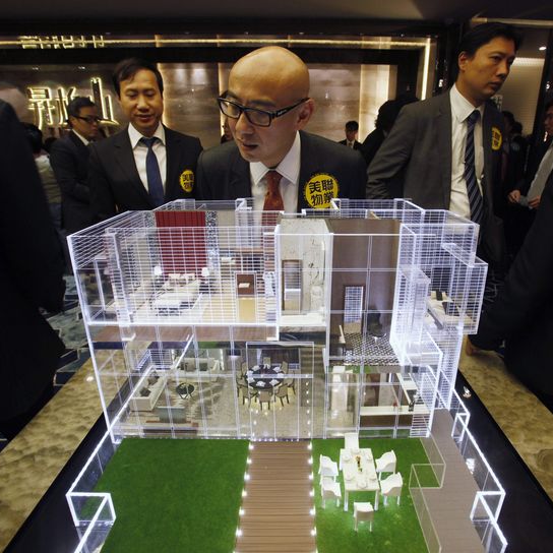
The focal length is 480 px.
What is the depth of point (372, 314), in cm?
86.7
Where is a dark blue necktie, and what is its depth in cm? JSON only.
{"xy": [472, 170], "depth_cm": 121.1}
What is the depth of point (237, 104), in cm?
85.9
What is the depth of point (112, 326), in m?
0.84
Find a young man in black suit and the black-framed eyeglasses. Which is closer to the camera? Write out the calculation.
Young man in black suit: pixel (455, 140), depth: about 121.3 cm
Black-framed eyeglasses: pixel (255, 112), depth: about 86.8 cm
Comparison: 86.8 < 121.3
Closer to the camera: black-framed eyeglasses
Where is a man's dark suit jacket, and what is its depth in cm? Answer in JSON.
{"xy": [433, 164], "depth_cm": 121.0}
